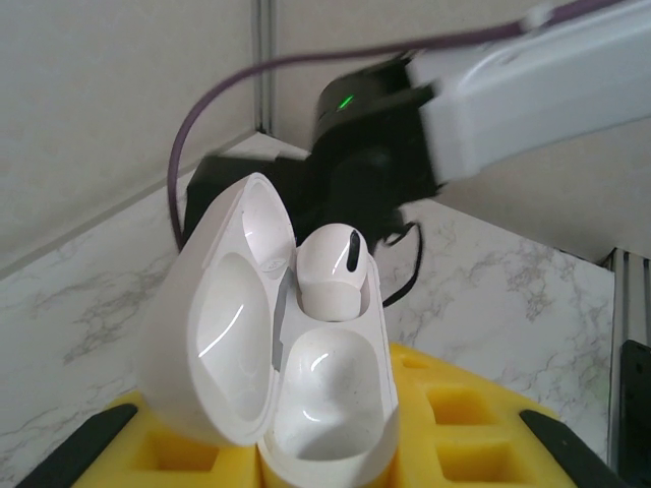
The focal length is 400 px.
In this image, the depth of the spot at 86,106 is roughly 54.2cm.
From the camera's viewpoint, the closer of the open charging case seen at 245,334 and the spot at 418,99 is the open charging case seen at 245,334.
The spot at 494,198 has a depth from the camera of 72.8cm.
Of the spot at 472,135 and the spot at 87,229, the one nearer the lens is the spot at 472,135.
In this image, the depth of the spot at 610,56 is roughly 17.2cm.
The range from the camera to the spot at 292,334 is 7.2cm.
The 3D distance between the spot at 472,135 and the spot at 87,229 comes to 57.9cm.
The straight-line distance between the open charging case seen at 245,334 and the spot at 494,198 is 74.8cm.
